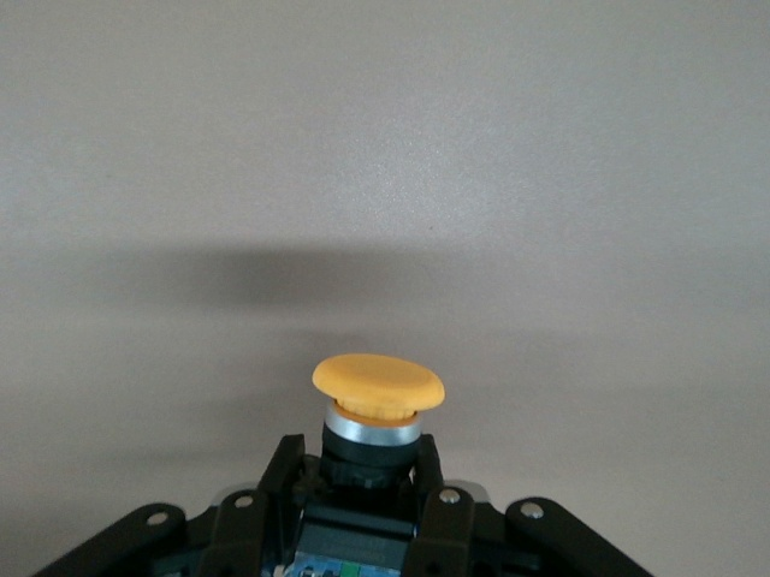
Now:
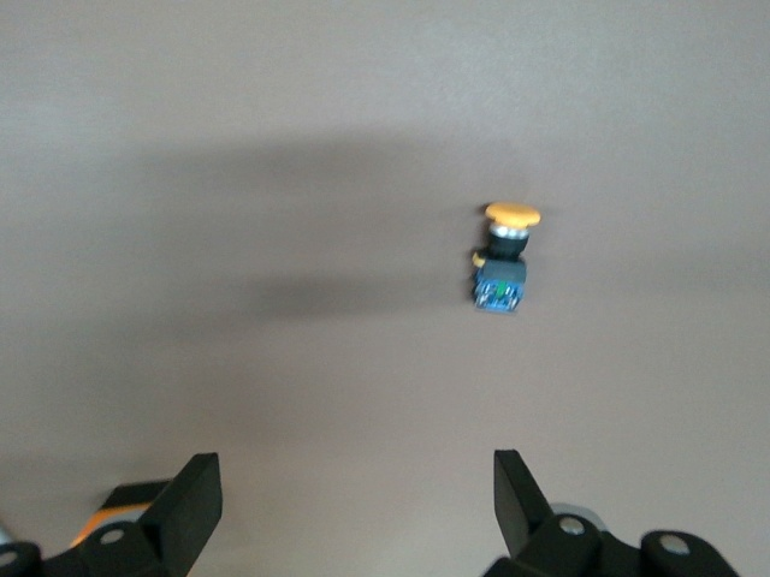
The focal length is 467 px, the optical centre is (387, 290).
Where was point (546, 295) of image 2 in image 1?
hidden
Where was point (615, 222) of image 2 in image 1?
[534, 274]
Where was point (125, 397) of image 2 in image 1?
out of view
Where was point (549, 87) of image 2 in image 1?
[426, 56]
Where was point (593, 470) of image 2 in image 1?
out of view
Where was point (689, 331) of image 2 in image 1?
[656, 455]
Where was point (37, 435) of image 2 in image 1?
out of view
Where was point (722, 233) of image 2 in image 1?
[695, 302]
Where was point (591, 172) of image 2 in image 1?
[494, 192]
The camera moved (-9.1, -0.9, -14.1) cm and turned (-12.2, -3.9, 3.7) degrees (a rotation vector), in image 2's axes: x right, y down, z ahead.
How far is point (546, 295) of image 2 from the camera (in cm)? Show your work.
Match in image 1: hidden, so can't triangulate
Estimated depth ≈ 38.0 cm
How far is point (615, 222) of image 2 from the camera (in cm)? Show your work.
Match in image 1: (534, 274)
Lens distortion: small
With the camera's turn undone = (534, 274) rotated by (12.2, 3.9, -3.7) degrees = (571, 159)
Parallax in y = 159 - 222 = -63 px
Pixels from centre = 159 - 290 = -131 px
Depth = (focal length * move down - pixels from centre * move ahead) / parallax = (467 * (-0.9) - (-131) * (-14.1)) / (-63) = (-420.3 - 1847.1) / (-63) = -2267.4 / (-63) = 36.0 cm
